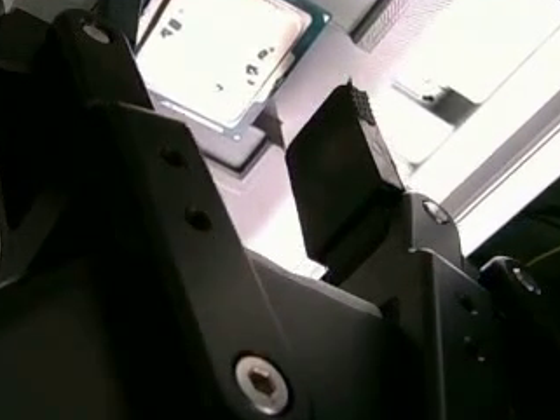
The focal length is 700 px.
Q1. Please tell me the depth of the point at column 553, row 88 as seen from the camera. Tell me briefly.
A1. Looking through the camera, the point at column 553, row 88 is about 19.0 centimeters away.

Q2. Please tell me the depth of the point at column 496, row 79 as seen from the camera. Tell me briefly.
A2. Looking through the camera, the point at column 496, row 79 is about 18.6 centimeters away.

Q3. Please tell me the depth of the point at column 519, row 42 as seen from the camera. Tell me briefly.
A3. Looking through the camera, the point at column 519, row 42 is about 18.0 centimeters away.

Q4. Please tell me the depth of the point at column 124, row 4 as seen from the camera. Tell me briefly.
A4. Looking through the camera, the point at column 124, row 4 is about 12.8 centimeters away.

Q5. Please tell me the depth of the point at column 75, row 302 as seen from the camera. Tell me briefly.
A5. Looking through the camera, the point at column 75, row 302 is about 7.4 centimeters away.

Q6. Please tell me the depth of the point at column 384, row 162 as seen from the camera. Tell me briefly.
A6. Looking through the camera, the point at column 384, row 162 is about 14.0 centimeters away.

